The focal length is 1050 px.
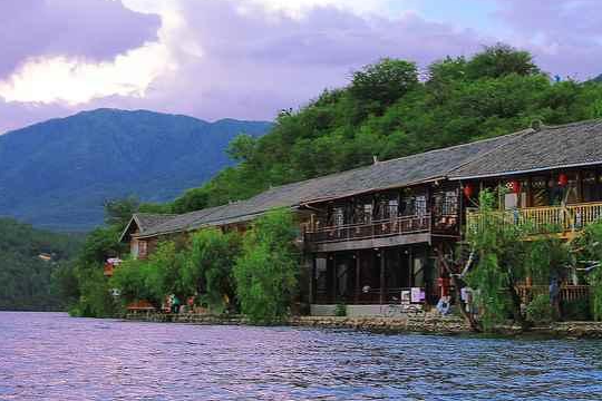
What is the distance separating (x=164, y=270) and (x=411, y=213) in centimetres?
1858

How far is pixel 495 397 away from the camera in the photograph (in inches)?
597

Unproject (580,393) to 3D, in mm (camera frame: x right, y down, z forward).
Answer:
(4089, 2832, 15390)

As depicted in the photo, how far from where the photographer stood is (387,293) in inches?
1875

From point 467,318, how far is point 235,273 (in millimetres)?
18089

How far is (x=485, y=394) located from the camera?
50.7ft

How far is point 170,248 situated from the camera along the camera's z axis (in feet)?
199

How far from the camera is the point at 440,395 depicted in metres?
15.4

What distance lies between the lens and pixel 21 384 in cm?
1802

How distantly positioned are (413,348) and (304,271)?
26.9 m

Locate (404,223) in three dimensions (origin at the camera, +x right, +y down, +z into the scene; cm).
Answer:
(439, 97, 4473)

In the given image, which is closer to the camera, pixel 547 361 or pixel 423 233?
pixel 547 361

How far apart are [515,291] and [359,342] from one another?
18.2 feet

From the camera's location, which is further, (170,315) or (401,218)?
(170,315)

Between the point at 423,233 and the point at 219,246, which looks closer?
the point at 423,233

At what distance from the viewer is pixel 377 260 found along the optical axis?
5146 centimetres

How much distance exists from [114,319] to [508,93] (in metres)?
33.3

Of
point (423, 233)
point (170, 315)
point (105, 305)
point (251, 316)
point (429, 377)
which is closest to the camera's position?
point (429, 377)

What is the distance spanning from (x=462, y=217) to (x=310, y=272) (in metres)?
14.0

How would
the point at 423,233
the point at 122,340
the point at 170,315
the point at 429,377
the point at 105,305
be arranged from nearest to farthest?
the point at 429,377 < the point at 122,340 < the point at 423,233 < the point at 170,315 < the point at 105,305

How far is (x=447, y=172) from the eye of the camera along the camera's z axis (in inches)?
1657

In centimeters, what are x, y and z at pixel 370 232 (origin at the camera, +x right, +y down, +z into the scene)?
(318, 145, 4798)

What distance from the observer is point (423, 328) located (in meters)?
37.8
